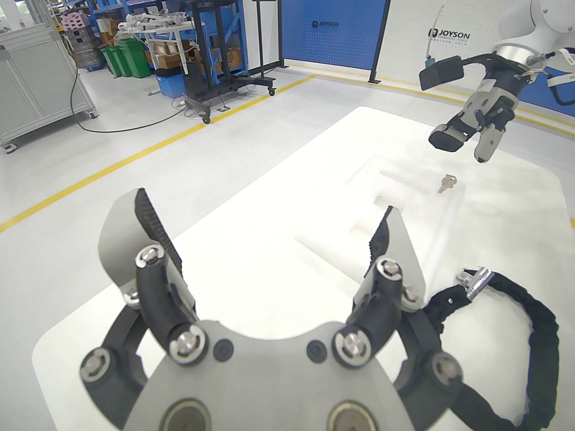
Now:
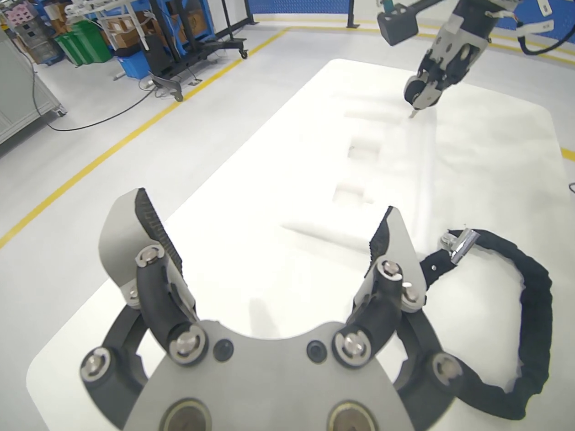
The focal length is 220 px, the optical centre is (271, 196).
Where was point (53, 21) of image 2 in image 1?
[102, 33]
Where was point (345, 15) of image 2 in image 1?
[368, 71]
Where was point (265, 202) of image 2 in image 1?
[293, 220]
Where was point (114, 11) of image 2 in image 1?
[162, 35]
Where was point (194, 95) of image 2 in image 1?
[220, 120]
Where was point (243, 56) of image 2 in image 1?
[271, 93]
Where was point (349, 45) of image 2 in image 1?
[369, 98]
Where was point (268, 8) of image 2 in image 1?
[299, 55]
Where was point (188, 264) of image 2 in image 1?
[215, 265]
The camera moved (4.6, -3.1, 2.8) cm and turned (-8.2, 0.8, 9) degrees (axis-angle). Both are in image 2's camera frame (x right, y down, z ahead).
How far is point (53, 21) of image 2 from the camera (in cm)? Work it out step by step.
In image 1: (102, 33)
Lens distortion: too large to triangulate
Depth by eye ≈ 327.4 cm
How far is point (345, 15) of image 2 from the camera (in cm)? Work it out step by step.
In image 1: (368, 71)
Lens distortion: too large to triangulate
Depth by eye ≈ 259.6 cm
